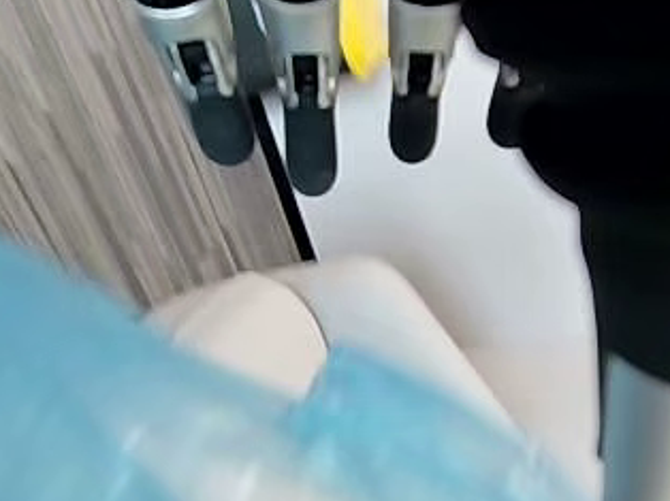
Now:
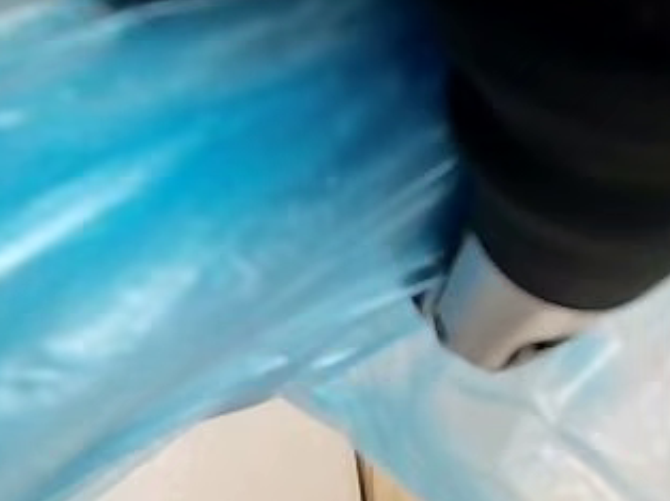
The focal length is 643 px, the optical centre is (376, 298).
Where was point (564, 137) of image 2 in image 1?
on the gripper
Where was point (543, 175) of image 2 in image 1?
on the gripper
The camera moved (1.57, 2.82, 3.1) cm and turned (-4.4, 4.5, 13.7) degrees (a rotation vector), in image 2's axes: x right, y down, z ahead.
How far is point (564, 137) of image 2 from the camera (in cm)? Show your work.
Match in image 1: it moves with the camera, so can't triangulate
Depth by eye: about 6.0 cm
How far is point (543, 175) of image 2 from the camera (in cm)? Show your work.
Match in image 1: it moves with the camera, so can't triangulate
Depth by eye: about 6.4 cm
